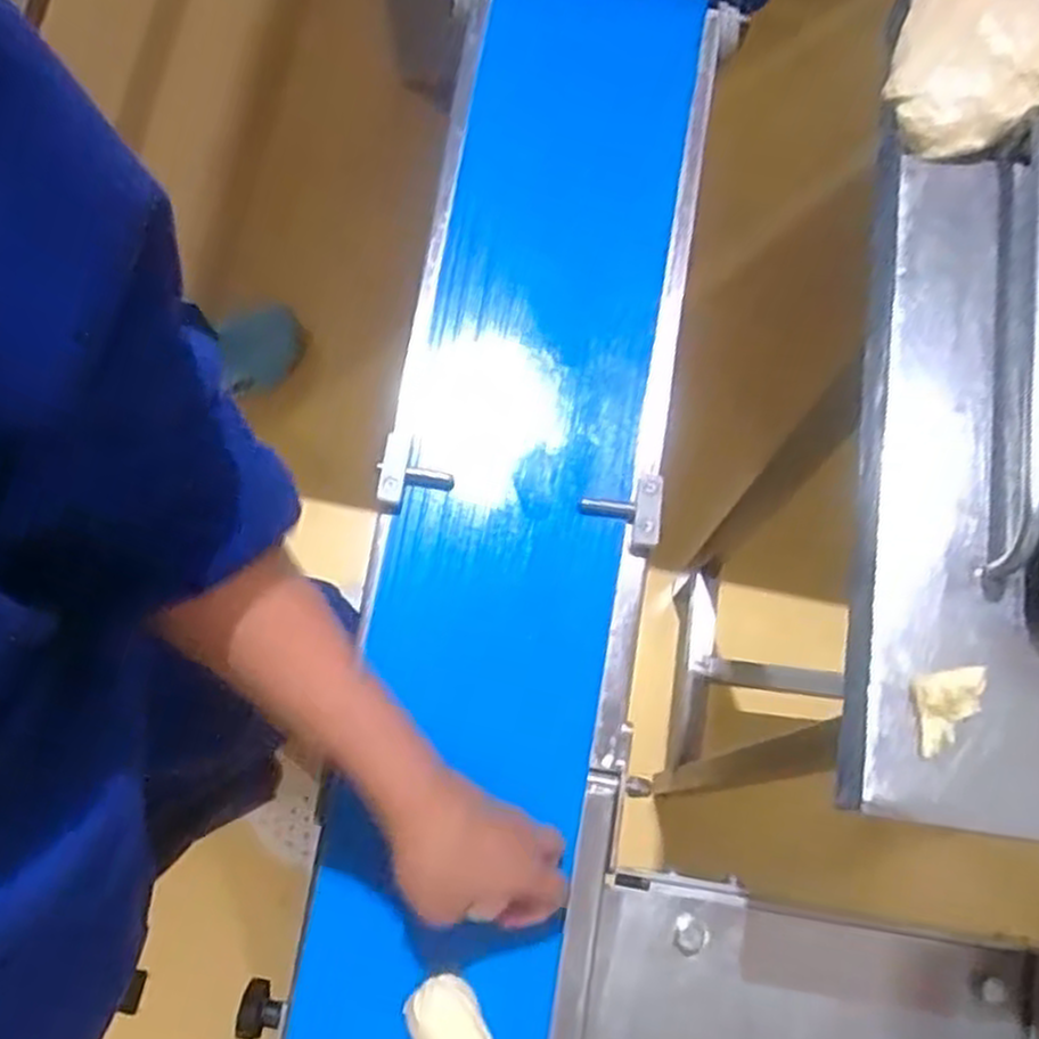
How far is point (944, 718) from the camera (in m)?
0.367
